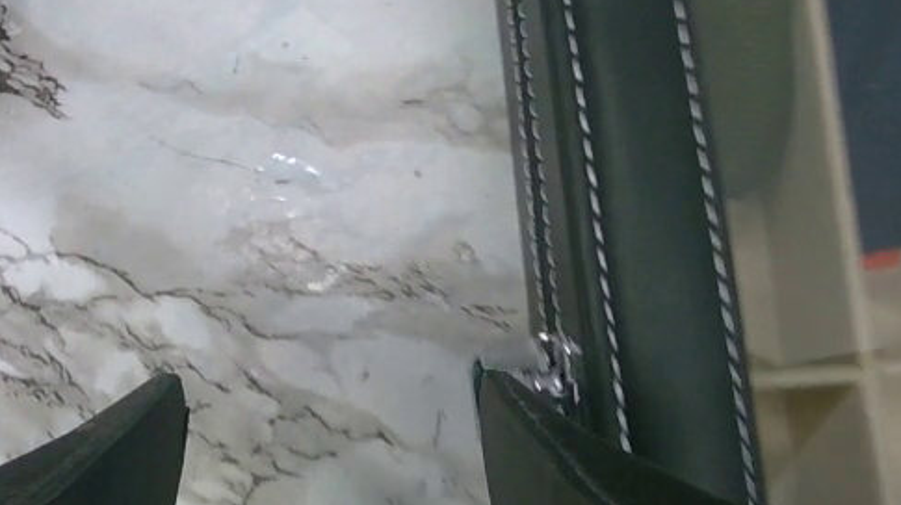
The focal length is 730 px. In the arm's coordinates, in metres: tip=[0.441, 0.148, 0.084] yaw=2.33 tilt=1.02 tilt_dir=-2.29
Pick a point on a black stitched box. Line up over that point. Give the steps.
Black stitched box: at (606, 123)
Where the gripper would land: (375, 392)
Gap right in the image ≈ 0.055 m
Gap up in the image ≈ 0.047 m
Image right, in the arm's axes = (cos(yaw), sin(yaw)) = (cos(2.33), sin(2.33)) = (-0.688, 0.725)
Image up, in the arm's axes = (-sin(yaw), cos(yaw)) = (-0.725, -0.688)
Move = gap right * image right + gap up * image up = 0.055 * (-0.688, 0.725) + 0.047 * (-0.725, -0.688) = (-0.072, 0.008) m
Goal = tip + move = (0.441, 0.148) + (-0.072, 0.008) = (0.369, 0.156) m
Distance to move = sqrt((-0.072)^2 + 0.008^2) = 0.072 m
Lined up to begin with (within 0.02 m)? 0.072 >= 0.02, so no
